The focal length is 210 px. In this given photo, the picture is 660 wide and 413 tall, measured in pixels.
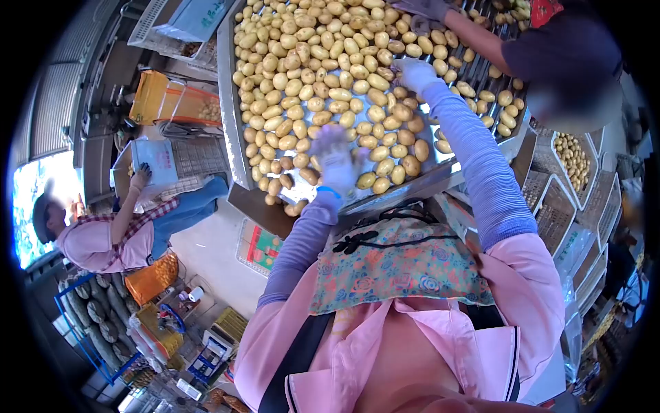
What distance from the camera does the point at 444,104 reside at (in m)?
0.316

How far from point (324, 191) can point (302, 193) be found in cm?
15.6

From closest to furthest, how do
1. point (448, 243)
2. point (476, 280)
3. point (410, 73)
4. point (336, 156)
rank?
point (476, 280)
point (448, 243)
point (410, 73)
point (336, 156)

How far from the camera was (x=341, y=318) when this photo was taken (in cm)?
20.7

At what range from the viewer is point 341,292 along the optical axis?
23.7 cm

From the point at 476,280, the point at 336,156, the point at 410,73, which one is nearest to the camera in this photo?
the point at 476,280

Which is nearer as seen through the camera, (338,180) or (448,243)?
(448,243)

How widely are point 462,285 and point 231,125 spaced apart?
2.097 feet

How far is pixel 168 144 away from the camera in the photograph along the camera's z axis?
0.899 m

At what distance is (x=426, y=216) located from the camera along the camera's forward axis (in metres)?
0.439

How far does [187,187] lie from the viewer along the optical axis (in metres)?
1.404

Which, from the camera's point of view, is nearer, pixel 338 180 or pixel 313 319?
pixel 313 319

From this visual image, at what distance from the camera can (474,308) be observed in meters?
0.169

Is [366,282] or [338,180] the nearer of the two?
[366,282]

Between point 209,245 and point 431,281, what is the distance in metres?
2.115

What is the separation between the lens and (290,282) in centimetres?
33.8

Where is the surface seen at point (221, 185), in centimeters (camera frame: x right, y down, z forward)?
(-95.4, -17.4, 155.5)

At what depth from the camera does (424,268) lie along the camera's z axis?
22.2cm

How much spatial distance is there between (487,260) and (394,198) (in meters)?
0.298

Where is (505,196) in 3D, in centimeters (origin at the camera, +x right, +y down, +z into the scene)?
(23.4, -1.4, 22.4)

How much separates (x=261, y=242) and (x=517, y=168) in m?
1.303

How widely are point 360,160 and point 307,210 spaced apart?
0.547 feet

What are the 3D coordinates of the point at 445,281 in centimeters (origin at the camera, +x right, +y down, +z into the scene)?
(12.3, 8.5, 20.6)
